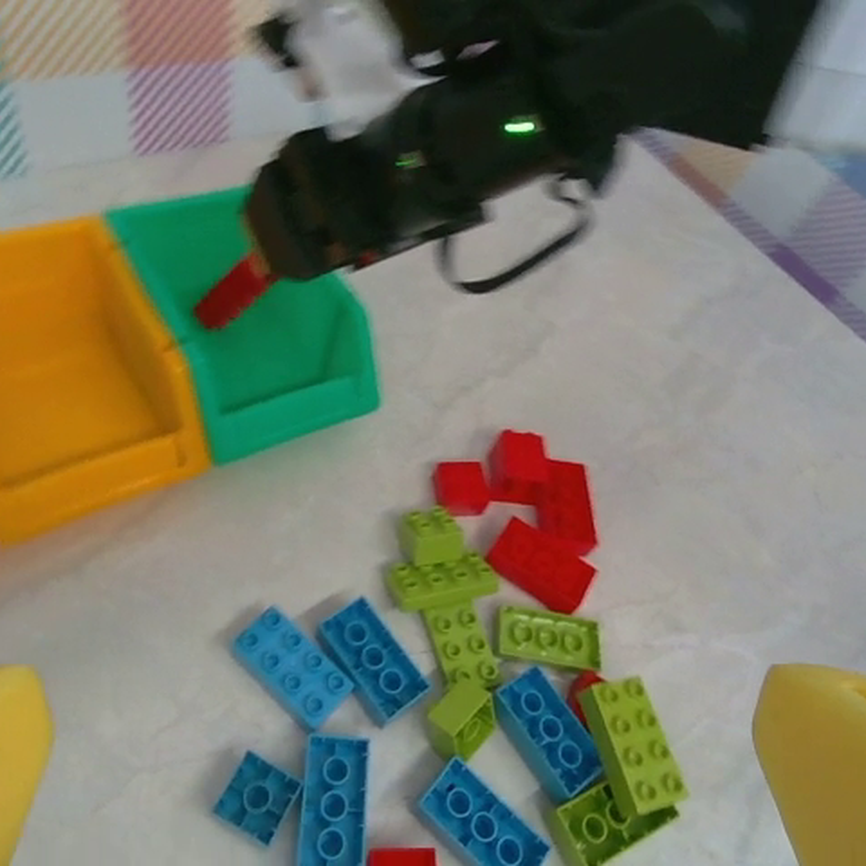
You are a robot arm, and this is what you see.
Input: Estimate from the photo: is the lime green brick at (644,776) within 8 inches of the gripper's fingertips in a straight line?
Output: No
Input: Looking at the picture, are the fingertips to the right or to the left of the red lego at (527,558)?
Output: Left
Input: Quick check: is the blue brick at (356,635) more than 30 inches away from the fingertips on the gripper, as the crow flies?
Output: No
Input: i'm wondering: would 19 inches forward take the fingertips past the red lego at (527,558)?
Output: Yes
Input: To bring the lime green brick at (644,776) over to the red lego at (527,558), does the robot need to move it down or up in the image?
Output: Up
